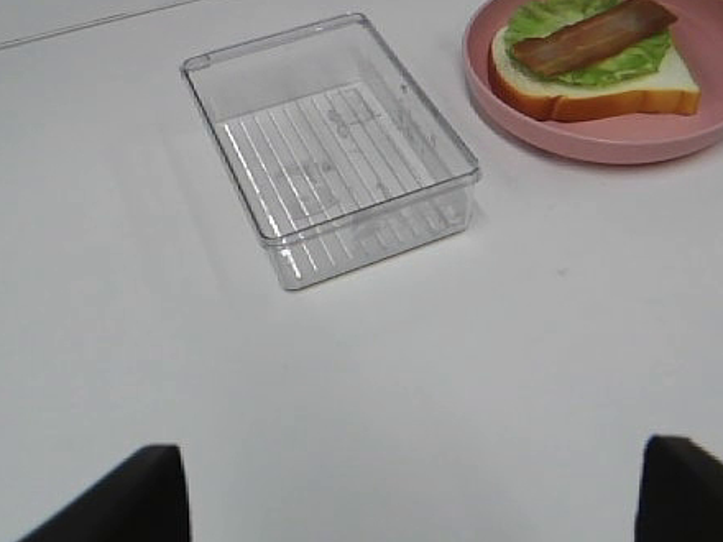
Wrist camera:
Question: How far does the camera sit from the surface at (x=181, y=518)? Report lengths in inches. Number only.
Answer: 4.6

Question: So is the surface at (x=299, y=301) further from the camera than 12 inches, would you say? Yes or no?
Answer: Yes.

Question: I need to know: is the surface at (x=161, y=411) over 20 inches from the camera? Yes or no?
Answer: No.

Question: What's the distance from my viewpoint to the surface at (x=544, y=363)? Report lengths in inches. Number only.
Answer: 16.8

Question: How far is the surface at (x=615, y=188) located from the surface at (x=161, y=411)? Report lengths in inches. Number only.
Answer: 12.0

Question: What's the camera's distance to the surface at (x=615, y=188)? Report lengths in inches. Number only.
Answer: 20.1

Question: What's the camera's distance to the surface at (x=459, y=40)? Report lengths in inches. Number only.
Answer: 24.9

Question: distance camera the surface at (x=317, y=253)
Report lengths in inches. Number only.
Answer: 18.2

